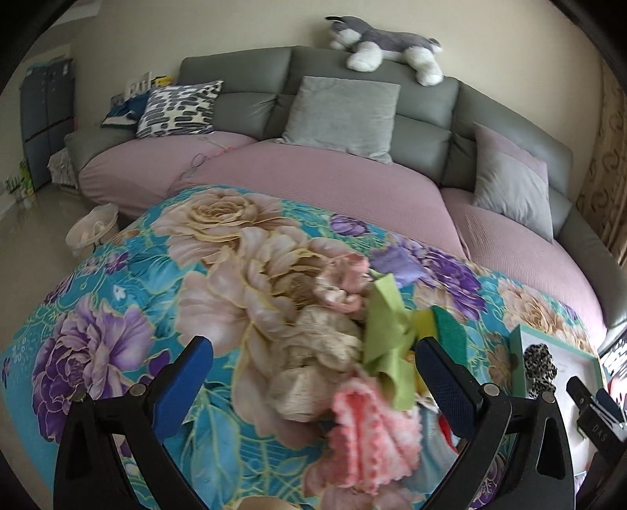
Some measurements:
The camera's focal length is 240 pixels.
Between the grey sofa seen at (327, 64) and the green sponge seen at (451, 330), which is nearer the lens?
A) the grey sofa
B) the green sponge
B
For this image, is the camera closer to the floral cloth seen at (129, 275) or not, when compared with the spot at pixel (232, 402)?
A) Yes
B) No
B
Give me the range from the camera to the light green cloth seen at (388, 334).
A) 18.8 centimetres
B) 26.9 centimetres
A
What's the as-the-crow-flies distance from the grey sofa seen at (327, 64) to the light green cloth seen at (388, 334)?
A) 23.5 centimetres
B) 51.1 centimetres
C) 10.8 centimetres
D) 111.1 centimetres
D
